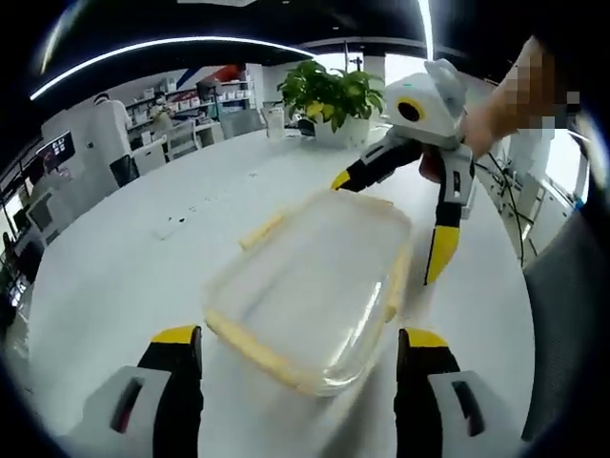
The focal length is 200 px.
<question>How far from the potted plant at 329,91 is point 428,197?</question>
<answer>44.4 centimetres</answer>
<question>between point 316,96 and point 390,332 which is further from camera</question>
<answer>Point 316,96, by depth.</answer>
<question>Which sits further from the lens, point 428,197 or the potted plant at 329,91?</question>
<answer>The potted plant at 329,91 is deeper.</answer>
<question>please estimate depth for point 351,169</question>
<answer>Around 22.8 centimetres.</answer>
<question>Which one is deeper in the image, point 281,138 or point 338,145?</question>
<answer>Point 281,138 is more distant.</answer>
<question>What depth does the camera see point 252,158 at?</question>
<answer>58.5 centimetres.</answer>
